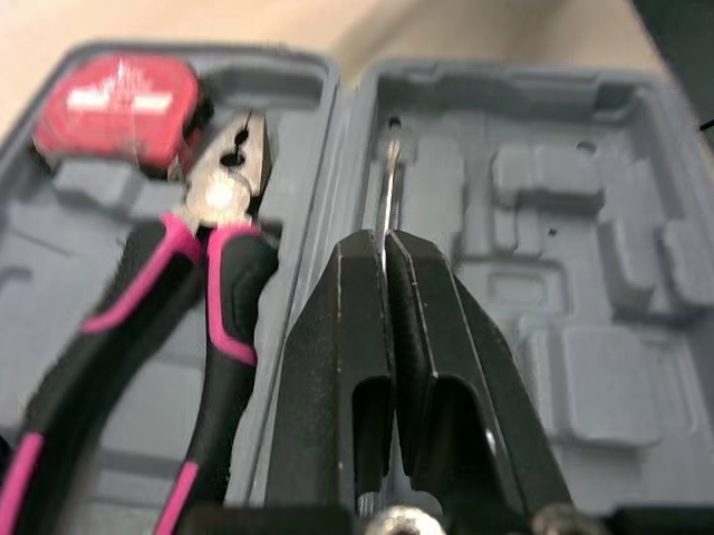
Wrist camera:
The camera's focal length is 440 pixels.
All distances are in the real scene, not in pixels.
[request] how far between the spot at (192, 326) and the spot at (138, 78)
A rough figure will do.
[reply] Looks like 11 centimetres.
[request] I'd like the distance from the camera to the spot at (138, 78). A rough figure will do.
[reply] Approximately 17 centimetres.
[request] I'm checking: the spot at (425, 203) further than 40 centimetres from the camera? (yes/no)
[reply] no
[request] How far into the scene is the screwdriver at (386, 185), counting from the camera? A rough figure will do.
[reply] The screwdriver at (386, 185) sits about 15 centimetres away.
